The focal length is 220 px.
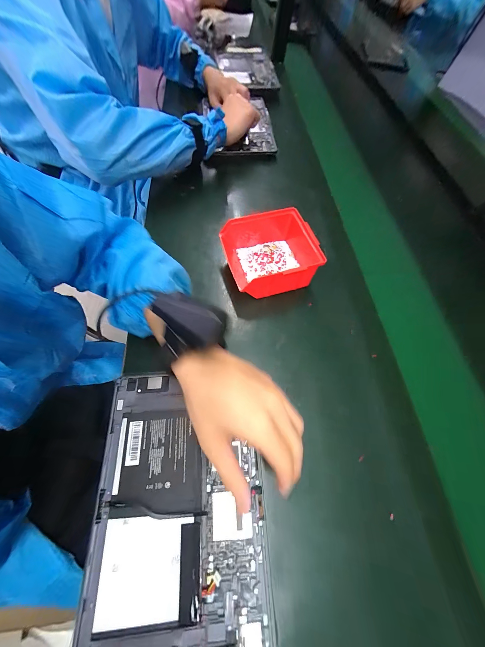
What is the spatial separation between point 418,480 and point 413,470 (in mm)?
11

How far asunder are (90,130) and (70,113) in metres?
0.025

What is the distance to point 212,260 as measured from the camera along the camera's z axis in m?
0.398

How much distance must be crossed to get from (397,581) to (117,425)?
1.127ft

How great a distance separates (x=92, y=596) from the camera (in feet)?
0.649

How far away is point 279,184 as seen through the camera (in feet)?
1.656

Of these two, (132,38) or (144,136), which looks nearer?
(144,136)

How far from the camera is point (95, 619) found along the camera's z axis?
0.630 ft

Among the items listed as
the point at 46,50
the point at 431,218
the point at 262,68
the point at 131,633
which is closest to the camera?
the point at 131,633

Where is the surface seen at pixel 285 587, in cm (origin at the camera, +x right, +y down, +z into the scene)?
(4.4, 27.2, 22.9)

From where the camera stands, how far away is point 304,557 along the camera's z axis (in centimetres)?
24.3

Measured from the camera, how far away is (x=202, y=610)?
0.198 m

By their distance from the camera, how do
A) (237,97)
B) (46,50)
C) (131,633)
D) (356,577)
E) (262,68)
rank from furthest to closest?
(262,68), (237,97), (46,50), (356,577), (131,633)

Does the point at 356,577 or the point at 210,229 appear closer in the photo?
the point at 356,577

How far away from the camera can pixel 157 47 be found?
60.2 cm

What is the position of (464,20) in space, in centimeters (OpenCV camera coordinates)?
(115.1, -157.0, 115.7)

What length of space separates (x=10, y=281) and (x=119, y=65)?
1.764ft

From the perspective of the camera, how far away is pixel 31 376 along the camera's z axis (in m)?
0.235

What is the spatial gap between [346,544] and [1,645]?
0.899 metres

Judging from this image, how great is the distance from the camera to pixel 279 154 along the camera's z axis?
1.721ft

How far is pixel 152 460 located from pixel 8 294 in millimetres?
210

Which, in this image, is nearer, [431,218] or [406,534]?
[406,534]

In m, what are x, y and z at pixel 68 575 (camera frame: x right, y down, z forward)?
(-0.223, 0.324, 0.287)
